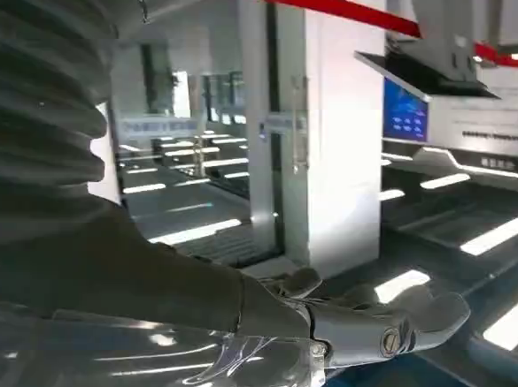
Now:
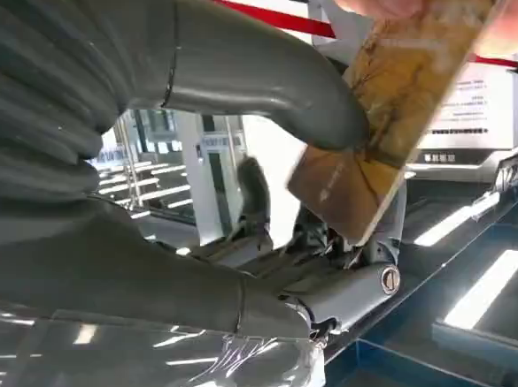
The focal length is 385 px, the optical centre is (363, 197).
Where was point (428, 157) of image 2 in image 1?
[485, 161]
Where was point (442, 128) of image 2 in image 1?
[504, 133]
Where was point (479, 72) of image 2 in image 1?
out of view
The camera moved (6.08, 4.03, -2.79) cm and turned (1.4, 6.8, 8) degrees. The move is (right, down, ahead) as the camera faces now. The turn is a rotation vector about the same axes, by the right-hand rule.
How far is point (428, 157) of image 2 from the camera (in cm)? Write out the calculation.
Same point in image 1: (485, 161)
Lens distortion: small
With the camera's turn undone = (485, 161) rotated by (-1.4, -6.8, -8) degrees = (431, 158)
Shift in x = 431 - 428 = 3 px, too small to triangulate
Depth ≈ 758.7 cm
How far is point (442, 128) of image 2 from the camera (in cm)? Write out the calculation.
Same point in image 1: (504, 133)
Lens distortion: small
With the camera's turn undone = (504, 133) rotated by (-1.4, -6.8, -8) degrees = (445, 129)
Shift in x = 445 - 442 = 3 px, too small to triangulate
Depth ≈ 739.4 cm
